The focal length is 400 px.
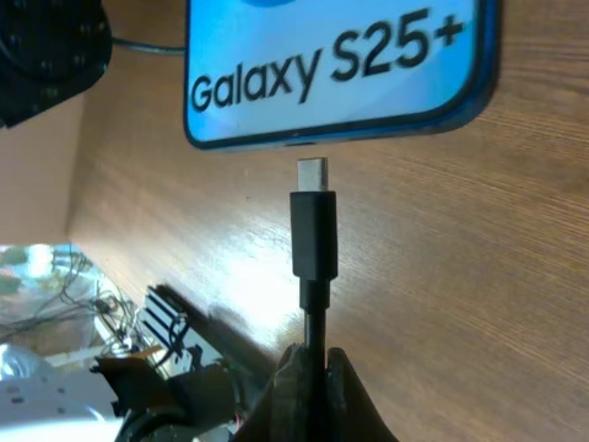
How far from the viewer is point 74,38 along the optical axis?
0.608 feet

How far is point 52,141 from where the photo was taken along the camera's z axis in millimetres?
747

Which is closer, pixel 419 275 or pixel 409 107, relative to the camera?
pixel 409 107

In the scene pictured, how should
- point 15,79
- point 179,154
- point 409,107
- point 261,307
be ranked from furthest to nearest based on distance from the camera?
point 179,154, point 261,307, point 15,79, point 409,107

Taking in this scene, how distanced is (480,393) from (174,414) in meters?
0.257

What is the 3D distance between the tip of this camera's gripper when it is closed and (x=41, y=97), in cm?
17.8

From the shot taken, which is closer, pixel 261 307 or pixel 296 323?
pixel 296 323

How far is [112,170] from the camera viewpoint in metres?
0.683

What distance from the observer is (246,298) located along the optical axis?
0.460 m

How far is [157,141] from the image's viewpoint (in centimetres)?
59.0

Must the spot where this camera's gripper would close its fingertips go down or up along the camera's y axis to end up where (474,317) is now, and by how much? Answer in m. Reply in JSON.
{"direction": "down", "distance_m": 0.038}

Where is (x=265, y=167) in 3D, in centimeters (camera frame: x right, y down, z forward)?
(-3.1, -5.8, 44.0)

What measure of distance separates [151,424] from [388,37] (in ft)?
1.177

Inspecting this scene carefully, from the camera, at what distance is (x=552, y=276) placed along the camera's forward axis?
25.5cm

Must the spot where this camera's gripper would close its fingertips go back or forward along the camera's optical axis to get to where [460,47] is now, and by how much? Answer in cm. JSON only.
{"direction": "back", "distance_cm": 3.6}

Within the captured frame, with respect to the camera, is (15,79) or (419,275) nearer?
(15,79)

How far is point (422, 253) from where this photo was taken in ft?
1.041

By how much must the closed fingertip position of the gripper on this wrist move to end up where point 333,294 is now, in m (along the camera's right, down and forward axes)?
(0.031, 0.035, 0.283)

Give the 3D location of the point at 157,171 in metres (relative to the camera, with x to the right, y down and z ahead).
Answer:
(-0.196, -0.072, 0.589)

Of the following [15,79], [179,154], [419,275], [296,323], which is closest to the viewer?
[15,79]

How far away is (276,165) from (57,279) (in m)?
2.607

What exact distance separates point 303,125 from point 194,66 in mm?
40

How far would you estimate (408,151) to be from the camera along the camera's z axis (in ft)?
1.073

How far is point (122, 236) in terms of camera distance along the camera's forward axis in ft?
2.160

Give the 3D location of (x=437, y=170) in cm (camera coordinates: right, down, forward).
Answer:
(11.4, -4.0, 30.9)

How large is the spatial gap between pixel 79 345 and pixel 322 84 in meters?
3.059

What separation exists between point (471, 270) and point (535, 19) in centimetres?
18.3
